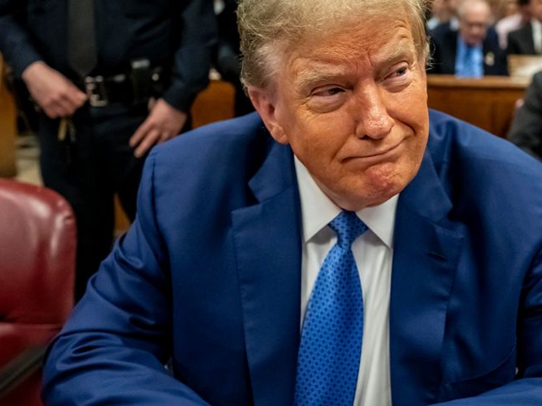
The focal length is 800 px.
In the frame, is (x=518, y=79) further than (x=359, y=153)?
Yes

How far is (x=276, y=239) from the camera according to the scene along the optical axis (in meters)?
1.24

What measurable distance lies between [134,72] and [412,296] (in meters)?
1.78

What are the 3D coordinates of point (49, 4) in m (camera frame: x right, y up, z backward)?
(-0.72, 0.65, -2.72)

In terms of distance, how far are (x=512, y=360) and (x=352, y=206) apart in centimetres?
35

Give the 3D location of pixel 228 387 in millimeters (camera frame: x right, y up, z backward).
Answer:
(-67, -293, -1273)

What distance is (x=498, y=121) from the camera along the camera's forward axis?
4.38 metres

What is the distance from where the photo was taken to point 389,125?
3.61 ft

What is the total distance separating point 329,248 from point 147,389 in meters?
0.35

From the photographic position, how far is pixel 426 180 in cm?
125

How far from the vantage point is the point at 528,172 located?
1.24 metres

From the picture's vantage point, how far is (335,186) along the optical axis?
1.15m

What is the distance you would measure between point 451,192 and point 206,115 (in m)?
3.37

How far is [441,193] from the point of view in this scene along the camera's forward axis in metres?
1.23

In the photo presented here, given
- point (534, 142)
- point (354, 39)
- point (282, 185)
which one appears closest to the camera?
point (354, 39)

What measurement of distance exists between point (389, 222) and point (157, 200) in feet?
1.22

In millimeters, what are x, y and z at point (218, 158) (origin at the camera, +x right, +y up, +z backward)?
(-84, 72, -1325)

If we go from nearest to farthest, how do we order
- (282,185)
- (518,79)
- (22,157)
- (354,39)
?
(354,39)
(282,185)
(518,79)
(22,157)

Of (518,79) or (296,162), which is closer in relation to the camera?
(296,162)

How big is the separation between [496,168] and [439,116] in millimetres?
150

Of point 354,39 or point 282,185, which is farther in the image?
point 282,185

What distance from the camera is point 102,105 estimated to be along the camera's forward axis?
2748 millimetres

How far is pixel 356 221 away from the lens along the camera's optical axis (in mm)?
1246
